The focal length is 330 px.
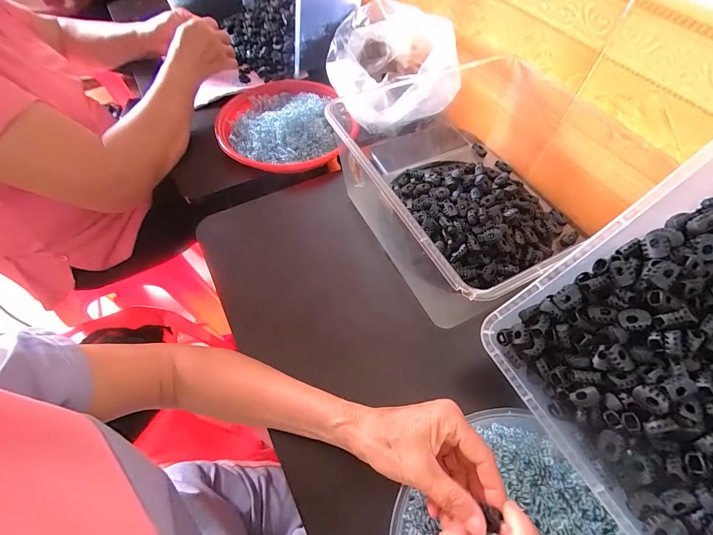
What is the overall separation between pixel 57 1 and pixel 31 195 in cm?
119.9

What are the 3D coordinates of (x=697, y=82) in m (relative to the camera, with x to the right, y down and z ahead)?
(0.329, -0.178, 0.321)

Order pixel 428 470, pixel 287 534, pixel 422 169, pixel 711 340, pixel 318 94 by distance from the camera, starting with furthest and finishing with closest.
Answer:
pixel 318 94, pixel 422 169, pixel 287 534, pixel 711 340, pixel 428 470

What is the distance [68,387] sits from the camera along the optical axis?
24.4 centimetres

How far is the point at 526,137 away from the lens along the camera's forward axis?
510 mm

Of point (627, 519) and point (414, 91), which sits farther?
point (414, 91)

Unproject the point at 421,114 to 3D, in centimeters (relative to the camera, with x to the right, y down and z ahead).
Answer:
(10.6, -24.9, 54.1)

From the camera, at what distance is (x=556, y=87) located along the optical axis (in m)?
0.447

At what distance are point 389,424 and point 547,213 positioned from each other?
0.390m

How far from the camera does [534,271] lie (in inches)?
11.06

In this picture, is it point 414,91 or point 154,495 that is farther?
point 414,91

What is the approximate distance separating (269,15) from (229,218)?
0.546 meters

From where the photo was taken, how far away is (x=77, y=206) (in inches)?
19.67

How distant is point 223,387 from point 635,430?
1.128 ft

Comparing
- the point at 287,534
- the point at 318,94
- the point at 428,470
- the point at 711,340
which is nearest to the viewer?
the point at 428,470

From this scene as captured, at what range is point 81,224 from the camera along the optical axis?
54.9cm

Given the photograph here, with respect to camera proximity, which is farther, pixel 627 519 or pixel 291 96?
pixel 291 96

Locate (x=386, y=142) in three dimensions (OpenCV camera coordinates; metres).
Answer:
(0.053, -0.222, 0.587)

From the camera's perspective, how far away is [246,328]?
461 millimetres

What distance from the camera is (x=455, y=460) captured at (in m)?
0.270

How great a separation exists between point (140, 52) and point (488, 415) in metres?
0.952

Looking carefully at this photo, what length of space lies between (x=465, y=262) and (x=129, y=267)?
719 millimetres

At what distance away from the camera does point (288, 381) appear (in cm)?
31.2
